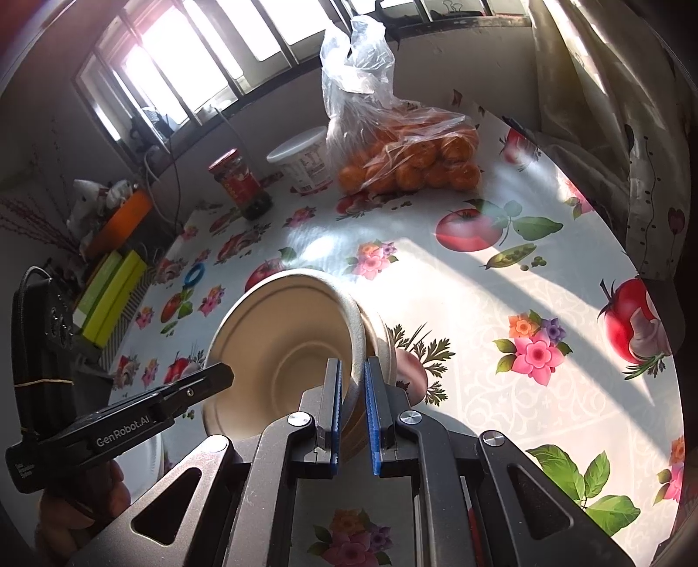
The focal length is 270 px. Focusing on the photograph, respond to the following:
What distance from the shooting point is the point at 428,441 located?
6.7 centimetres

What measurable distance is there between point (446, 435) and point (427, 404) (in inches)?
4.04

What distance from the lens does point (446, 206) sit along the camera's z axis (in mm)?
276

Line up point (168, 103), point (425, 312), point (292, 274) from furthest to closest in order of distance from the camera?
point (168, 103) → point (425, 312) → point (292, 274)

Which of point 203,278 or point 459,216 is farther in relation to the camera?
point 203,278

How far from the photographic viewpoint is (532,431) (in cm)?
12.1

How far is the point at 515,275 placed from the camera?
190 mm

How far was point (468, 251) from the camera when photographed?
22.5 centimetres

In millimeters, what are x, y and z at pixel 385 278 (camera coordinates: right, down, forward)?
(35, -17, 249)

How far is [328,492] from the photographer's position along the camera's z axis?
5.91 inches

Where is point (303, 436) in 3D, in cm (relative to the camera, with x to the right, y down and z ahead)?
(-1.4, 4.3, 7.4)

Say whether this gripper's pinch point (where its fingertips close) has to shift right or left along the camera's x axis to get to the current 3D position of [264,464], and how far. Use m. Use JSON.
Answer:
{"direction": "left", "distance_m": 0.023}

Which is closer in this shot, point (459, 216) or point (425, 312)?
point (425, 312)

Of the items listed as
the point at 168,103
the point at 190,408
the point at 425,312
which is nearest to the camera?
the point at 425,312

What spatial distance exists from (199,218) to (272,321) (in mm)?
599

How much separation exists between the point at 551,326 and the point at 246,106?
646 millimetres

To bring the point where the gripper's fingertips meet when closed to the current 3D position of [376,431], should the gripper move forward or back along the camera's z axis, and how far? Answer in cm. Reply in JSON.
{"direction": "back", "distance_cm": 5.5}

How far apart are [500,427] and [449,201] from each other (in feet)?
0.80

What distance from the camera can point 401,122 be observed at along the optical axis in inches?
11.53

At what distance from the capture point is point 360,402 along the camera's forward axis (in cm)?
11.4

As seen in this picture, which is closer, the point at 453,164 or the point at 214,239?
the point at 453,164

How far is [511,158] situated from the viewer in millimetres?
264

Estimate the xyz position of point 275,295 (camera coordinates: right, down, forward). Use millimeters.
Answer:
(-52, -1, 186)

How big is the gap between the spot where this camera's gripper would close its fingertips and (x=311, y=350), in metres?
0.07

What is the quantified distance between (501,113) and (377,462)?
61.9cm

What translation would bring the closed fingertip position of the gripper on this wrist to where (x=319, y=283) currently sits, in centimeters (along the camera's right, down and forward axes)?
(-1.9, -4.5, 3.3)

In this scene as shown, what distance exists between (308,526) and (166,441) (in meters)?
0.22
